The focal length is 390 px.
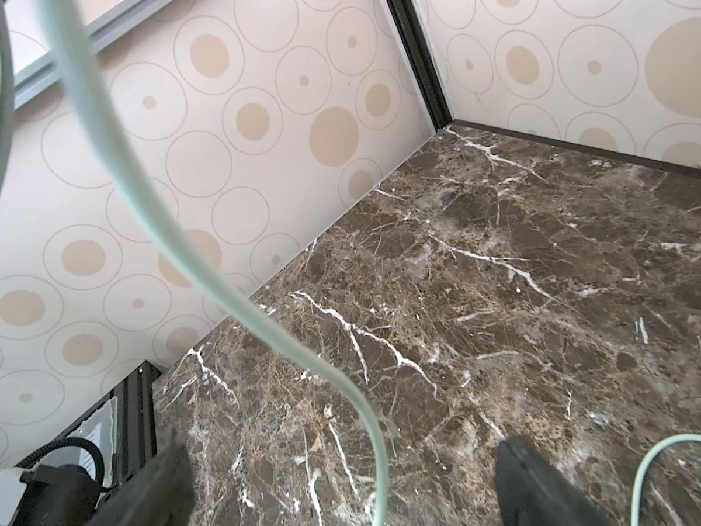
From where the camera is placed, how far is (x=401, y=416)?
0.428m

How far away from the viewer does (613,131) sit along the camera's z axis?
0.524m

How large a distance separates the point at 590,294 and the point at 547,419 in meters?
0.132

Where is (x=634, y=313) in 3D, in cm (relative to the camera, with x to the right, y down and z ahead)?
(26.9, 4.3, 37.9)

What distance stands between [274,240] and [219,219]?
0.111m

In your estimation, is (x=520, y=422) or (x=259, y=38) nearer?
(x=520, y=422)

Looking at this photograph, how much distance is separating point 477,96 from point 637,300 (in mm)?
449

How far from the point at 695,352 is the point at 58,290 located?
799 mm

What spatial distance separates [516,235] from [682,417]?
241mm

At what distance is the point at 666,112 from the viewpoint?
1.492 ft

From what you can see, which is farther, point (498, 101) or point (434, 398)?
point (498, 101)

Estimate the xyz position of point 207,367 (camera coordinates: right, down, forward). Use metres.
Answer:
(-0.228, 0.154, 0.636)

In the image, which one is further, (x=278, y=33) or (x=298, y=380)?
(x=278, y=33)

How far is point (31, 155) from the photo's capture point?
53.3 centimetres

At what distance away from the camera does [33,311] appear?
0.613 meters

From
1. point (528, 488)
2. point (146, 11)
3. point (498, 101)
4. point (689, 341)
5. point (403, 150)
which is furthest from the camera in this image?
point (403, 150)

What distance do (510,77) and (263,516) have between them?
0.653 metres

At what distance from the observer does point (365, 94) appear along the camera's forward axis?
731mm

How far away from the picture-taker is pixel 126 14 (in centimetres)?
50.0

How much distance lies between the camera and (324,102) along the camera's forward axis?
69.8cm

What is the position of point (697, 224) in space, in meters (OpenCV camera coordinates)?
(0.353, -0.038, 0.402)

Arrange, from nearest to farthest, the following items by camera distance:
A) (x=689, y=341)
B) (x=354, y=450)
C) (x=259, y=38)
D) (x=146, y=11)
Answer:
(x=689, y=341) → (x=354, y=450) → (x=146, y=11) → (x=259, y=38)

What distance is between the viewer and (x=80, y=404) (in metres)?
0.708
